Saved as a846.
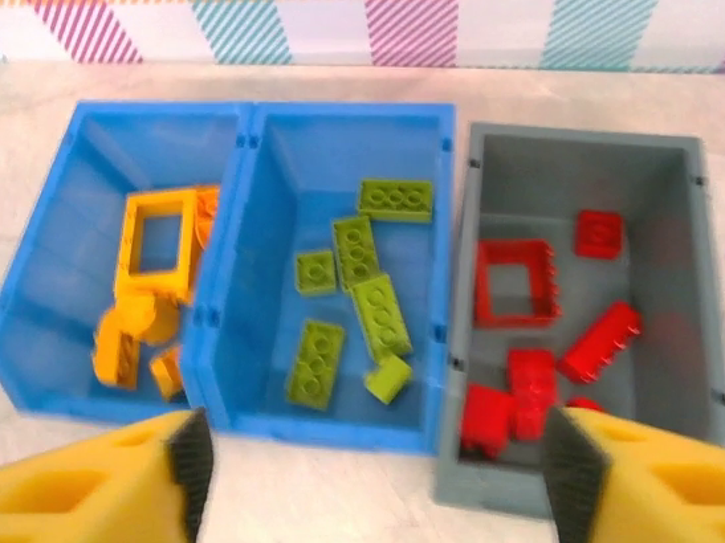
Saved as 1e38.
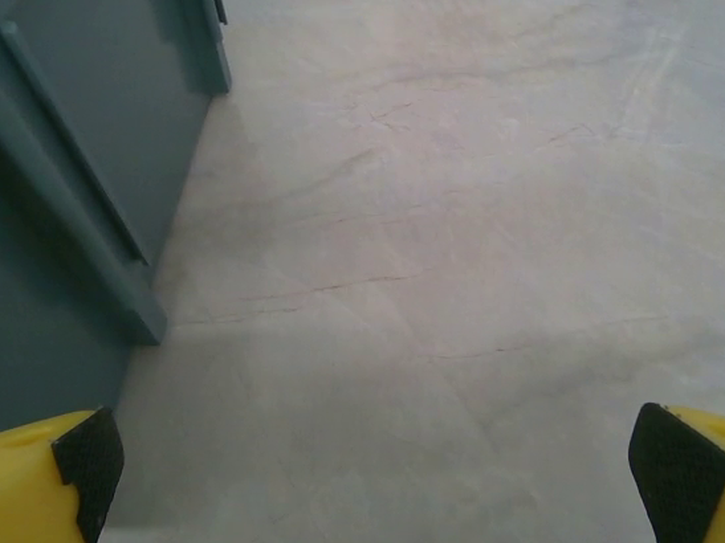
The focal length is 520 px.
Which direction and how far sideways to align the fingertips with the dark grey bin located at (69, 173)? 72 mm left, approximately.
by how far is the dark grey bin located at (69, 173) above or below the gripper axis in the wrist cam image 33 mm up.
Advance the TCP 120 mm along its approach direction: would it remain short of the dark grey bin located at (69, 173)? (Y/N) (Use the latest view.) N
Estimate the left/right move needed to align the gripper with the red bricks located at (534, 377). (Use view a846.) Just about 119 mm right.
